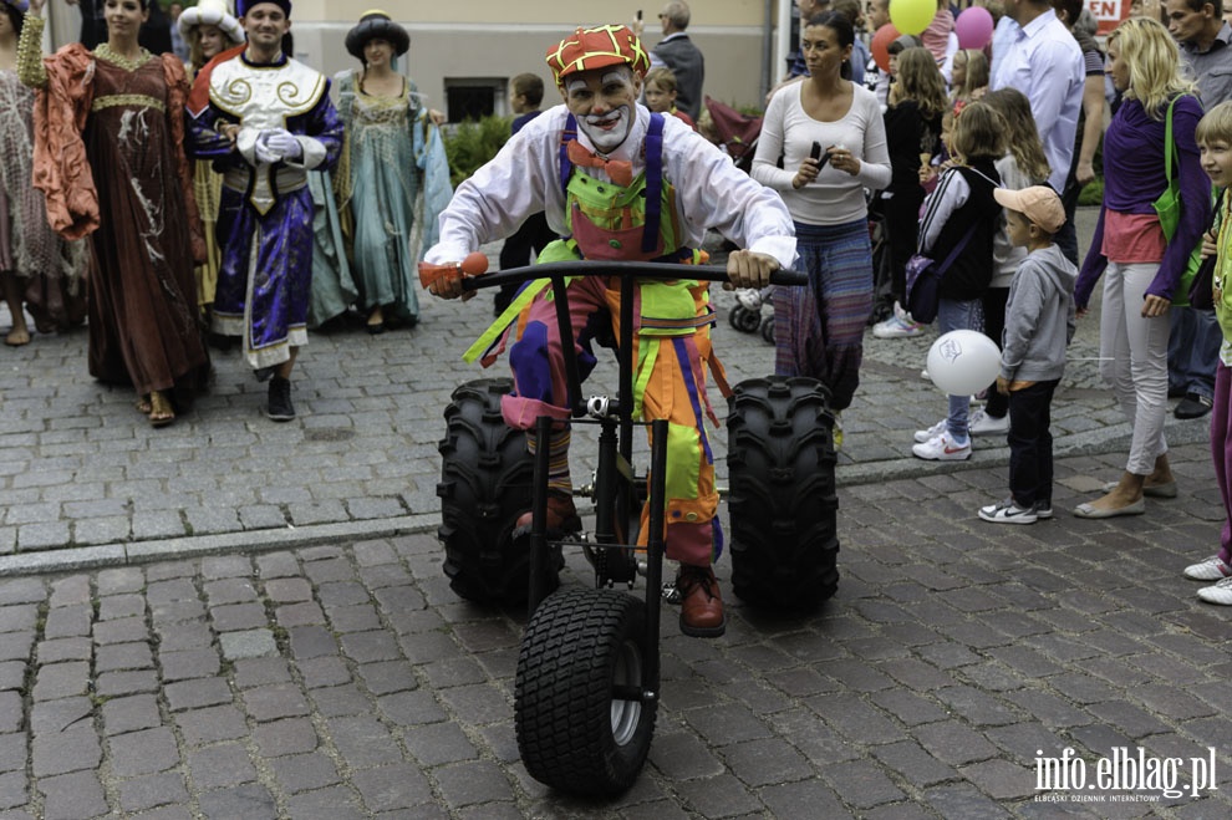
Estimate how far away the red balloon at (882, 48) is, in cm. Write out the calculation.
Opposite edges: (892, 23), (878, 68)
Physical size ≈ 33.3 cm
Size in pixels = √((892 - 878)² + (68 - 23)²) = 47 px
Focal length ≈ 1450 px
Distance = focal length × physical size / size in pixels = 1450 × 33.3 / 47 = 1027.3 cm
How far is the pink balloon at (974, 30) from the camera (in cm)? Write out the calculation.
Opposite edges: (974, 6), (974, 49)
Physical size ≈ 33.2 cm
Size in pixels = 49 - 6 = 43 px
Distance = focal length × physical size / size in pixels = 1450 × 33.2 / 43 = 1119.5 cm
